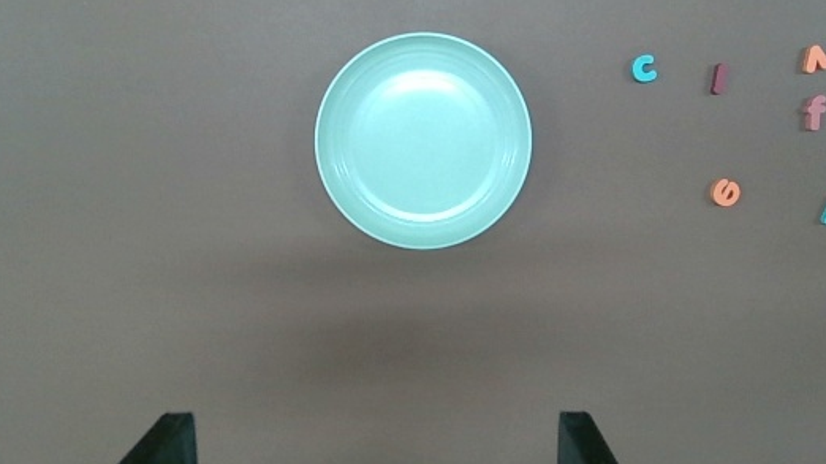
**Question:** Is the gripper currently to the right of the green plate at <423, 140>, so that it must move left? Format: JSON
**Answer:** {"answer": false}

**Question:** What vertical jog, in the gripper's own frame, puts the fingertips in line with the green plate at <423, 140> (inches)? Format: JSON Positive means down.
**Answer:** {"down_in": -3.0}

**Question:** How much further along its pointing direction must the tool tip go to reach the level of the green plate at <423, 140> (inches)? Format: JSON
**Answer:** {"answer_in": 16.6}

